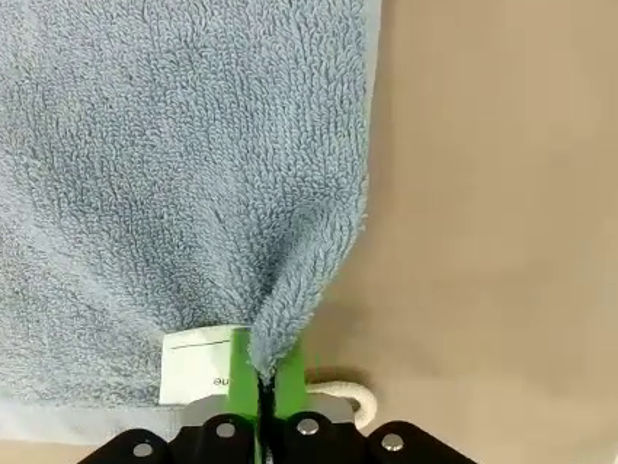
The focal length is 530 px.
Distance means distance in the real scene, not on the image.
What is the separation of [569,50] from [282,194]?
89 mm

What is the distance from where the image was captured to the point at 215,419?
4.18 inches

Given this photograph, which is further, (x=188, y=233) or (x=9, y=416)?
(x=9, y=416)

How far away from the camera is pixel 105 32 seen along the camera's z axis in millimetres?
121

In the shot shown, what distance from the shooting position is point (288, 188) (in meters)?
0.14

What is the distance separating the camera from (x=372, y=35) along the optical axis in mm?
124

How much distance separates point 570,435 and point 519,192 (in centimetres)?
10.6

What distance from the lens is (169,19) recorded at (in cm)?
12.1

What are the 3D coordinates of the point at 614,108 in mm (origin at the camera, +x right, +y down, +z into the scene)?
(90, -35, 134)

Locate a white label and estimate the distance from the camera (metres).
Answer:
(199, 367), 0.154 metres

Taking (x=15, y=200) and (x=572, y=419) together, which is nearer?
(x=15, y=200)

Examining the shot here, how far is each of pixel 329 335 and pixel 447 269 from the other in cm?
4.0

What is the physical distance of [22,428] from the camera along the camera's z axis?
0.17 metres

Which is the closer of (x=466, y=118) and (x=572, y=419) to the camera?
(x=466, y=118)

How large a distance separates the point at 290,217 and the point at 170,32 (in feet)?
0.19

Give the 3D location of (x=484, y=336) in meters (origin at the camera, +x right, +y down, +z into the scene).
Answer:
(0.056, 0.033, 0.159)

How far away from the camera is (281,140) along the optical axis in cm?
13.2

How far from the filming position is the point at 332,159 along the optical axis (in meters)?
0.13
